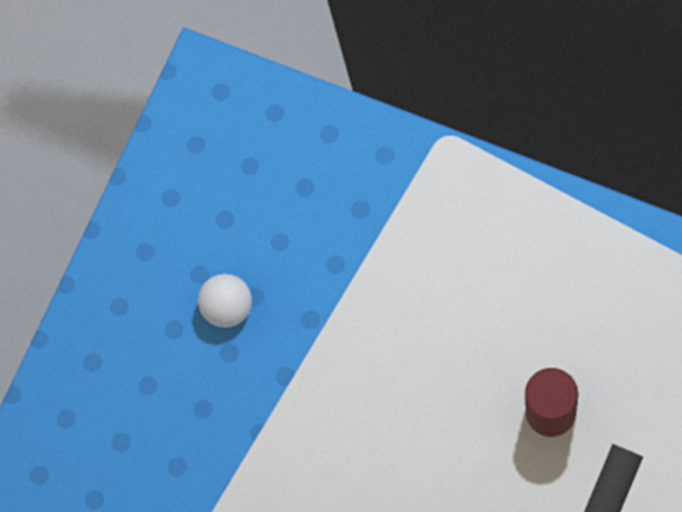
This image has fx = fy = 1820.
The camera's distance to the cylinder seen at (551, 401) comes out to 1.27m.
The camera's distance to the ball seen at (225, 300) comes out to 1.35m.
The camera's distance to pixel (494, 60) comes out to 1.82m.
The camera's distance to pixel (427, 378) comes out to 1.35m.
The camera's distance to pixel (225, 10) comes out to 2.34m.
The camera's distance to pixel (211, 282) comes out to 1.36m.
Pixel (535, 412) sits 1.27m from the camera.
